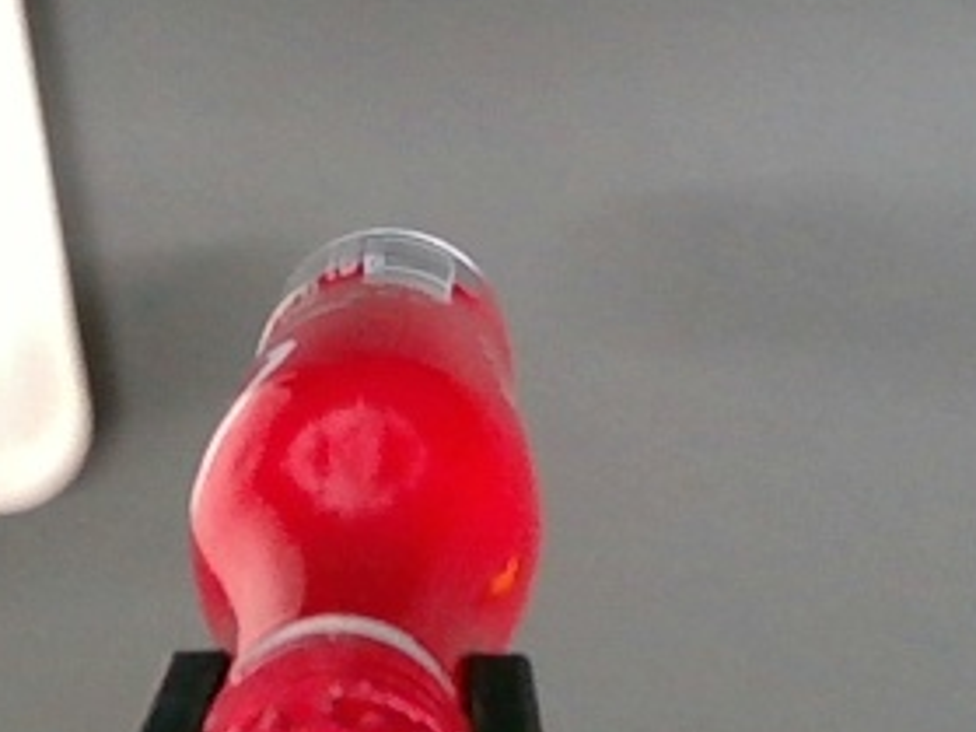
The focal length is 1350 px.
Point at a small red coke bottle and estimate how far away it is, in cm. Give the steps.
Location: (365, 509)
Edge pixels: (204, 605), (522, 605)
Apparent span = 522 - 204 = 318 px
True span: about 4.2 cm
Distance = focal length * true span / apparent span = 1350 * 4.2 / 318 = 17.8 cm
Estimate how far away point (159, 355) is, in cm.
44.9
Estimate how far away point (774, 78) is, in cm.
43.3
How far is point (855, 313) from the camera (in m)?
0.453
